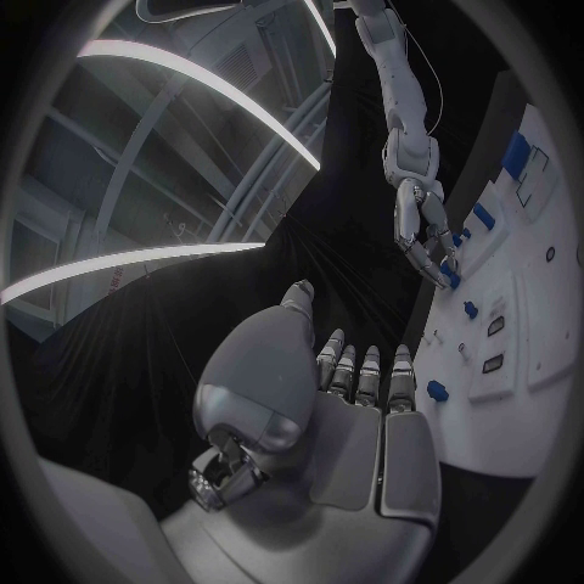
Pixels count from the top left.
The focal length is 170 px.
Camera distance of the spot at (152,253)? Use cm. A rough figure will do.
118 cm

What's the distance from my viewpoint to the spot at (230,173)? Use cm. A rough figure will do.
239 cm

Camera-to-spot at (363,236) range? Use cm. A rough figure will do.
127 cm

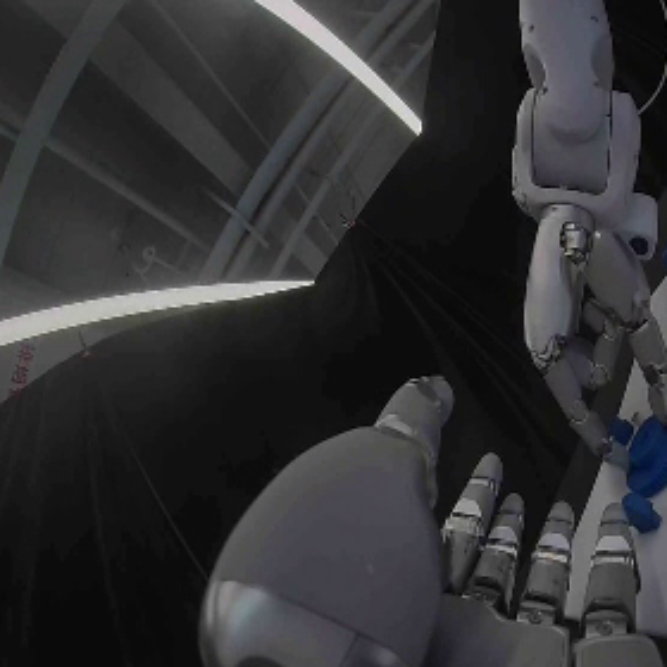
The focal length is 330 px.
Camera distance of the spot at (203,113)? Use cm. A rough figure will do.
224 cm

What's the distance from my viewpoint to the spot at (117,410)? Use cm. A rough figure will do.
72 cm

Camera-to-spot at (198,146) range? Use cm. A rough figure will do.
231 cm

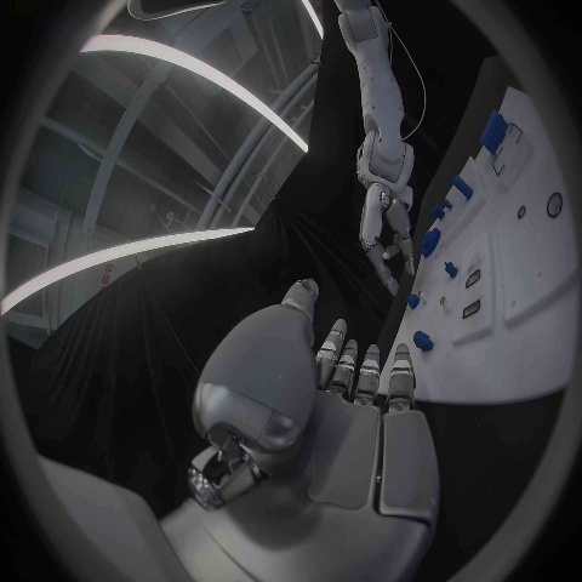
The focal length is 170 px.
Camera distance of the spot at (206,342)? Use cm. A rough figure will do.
64 cm

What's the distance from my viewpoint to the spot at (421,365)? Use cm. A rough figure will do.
15 cm

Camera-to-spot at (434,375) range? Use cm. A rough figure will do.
12 cm

